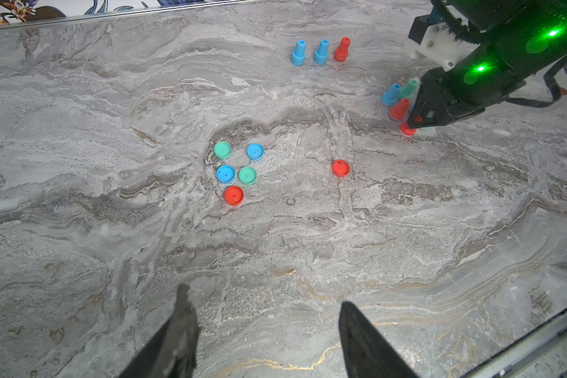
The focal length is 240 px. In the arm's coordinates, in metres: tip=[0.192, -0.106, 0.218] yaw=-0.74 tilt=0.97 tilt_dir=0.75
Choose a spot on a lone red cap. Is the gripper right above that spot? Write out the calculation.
Lone red cap: pixel (341, 168)
Where the gripper would land: (249, 319)
Error right in the picture ≈ 0.137 m
Error up in the picture ≈ 0.194 m
Picture right, in the arm's axes = (cos(yaw), sin(yaw)) = (cos(-0.74), sin(-0.74)) = (0.738, -0.674)
Picture up, in the arm's axes = (-sin(yaw), cos(yaw)) = (0.674, 0.738)
Move = error right × picture right + error up × picture up = 0.137 × (0.738, -0.674) + 0.194 × (0.674, 0.738) = (0.232, 0.051) m
Target = tip + move = (0.192, -0.106) + (0.232, 0.051) = (0.424, -0.055) m
Distance to move = √(0.232² + 0.051²) = 0.238 m
Lined up (within 0.02 m)? 0.238 ≥ 0.02, so no
